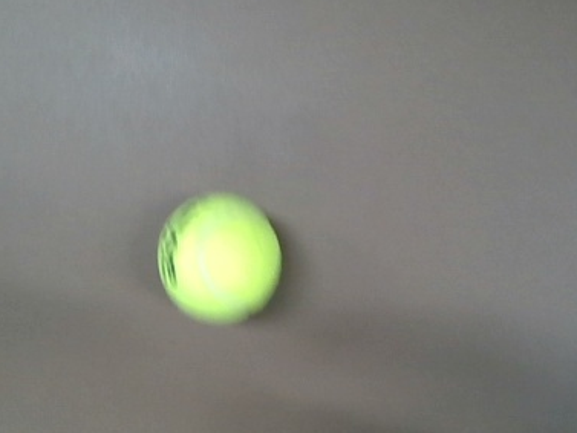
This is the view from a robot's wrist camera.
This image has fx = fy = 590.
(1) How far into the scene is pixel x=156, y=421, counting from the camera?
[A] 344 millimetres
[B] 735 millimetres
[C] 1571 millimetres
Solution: [A] 344 millimetres
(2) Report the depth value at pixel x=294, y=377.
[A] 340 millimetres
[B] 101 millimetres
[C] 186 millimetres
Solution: [A] 340 millimetres
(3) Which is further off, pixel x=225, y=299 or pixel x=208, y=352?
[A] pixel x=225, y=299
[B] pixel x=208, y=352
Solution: [B] pixel x=208, y=352
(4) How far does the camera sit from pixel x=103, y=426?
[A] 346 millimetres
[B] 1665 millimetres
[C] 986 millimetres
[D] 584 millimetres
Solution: [A] 346 millimetres
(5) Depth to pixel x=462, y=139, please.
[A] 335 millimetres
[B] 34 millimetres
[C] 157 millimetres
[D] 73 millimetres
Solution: [A] 335 millimetres
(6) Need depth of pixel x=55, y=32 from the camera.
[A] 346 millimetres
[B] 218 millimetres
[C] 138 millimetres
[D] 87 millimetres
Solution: [A] 346 millimetres
